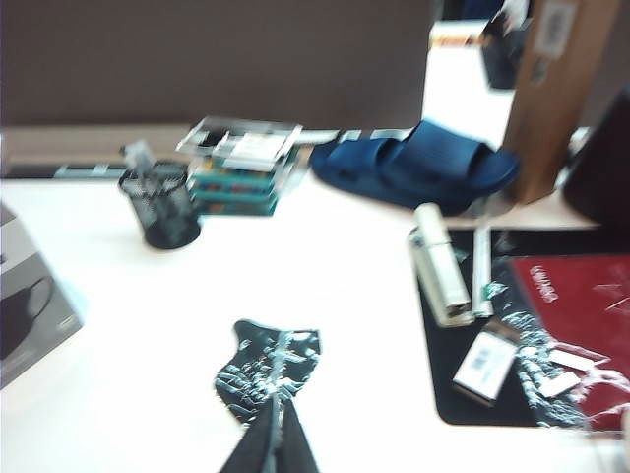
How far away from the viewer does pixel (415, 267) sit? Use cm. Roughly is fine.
58 centimeters
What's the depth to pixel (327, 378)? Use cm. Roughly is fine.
47 centimeters
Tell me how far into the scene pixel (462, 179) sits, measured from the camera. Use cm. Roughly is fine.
61 centimeters
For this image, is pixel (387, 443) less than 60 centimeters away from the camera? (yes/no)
yes
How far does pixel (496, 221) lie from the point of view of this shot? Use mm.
648 millimeters
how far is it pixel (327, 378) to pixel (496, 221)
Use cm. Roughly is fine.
35 centimeters
